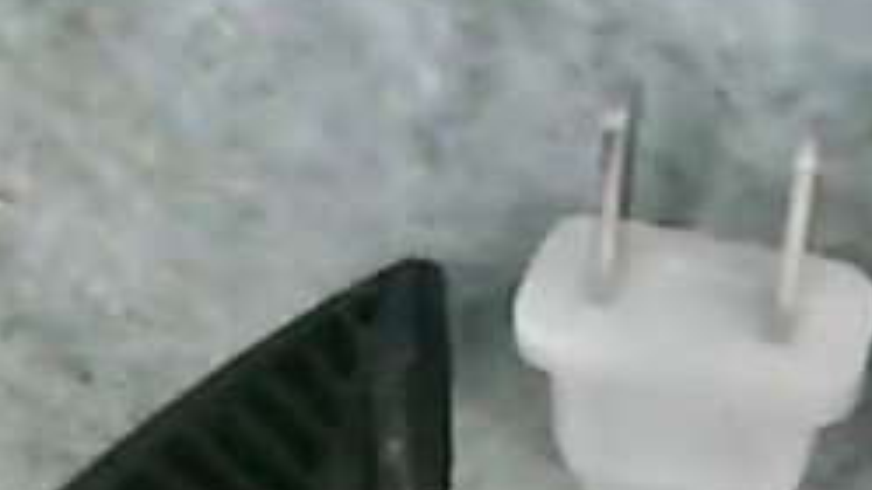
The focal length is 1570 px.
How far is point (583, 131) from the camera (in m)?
0.124
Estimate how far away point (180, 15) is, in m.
0.123
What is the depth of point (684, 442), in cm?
12.4
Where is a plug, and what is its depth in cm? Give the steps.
Pixel: (698, 334)
Edges: (514, 300), (810, 452)
Apparent size = sqrt((810 - 514)^2 + (452 - 300)^2) = 333 px
True size: about 2.6 cm
Depth = focal length * true size / apparent size = 1570 * 2.6 / 333 = 12.3 cm
